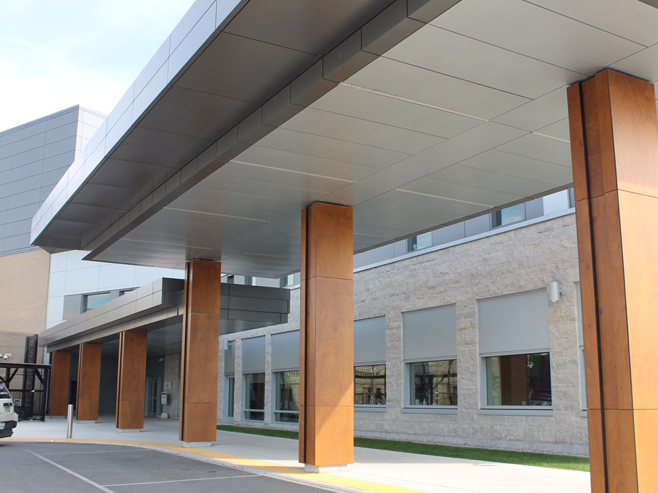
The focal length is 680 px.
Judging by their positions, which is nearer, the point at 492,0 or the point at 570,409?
the point at 492,0

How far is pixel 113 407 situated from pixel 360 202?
38.9m

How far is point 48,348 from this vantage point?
38947 mm

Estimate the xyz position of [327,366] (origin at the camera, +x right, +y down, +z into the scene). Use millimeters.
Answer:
(-34, 2350, 13275)

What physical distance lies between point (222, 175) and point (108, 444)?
11.1 m

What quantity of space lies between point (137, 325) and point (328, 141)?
1630 cm

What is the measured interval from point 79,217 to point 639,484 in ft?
44.8

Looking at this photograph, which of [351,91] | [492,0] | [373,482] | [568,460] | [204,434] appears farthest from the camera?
[204,434]

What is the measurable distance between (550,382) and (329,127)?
10.1m

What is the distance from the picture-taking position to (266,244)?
59.2ft

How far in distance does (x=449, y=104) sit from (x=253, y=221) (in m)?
7.13

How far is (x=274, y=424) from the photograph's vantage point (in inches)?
1189

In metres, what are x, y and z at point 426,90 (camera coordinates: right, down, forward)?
(1.30, -2.09, 9.08)

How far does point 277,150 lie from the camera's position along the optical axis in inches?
440

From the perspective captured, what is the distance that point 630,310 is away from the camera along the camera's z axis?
7633 millimetres

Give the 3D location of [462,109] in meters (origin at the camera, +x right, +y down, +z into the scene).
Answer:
(1.89, -1.95, 9.67)

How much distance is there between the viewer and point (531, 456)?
1604cm

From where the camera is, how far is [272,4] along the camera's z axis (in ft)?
25.7

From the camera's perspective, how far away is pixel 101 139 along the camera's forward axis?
512 inches

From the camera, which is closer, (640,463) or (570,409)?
(640,463)

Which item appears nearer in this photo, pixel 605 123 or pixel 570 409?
pixel 605 123

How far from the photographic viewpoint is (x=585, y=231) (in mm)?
8194

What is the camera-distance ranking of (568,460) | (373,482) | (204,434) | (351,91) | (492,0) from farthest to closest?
1. (204,434)
2. (568,460)
3. (373,482)
4. (351,91)
5. (492,0)
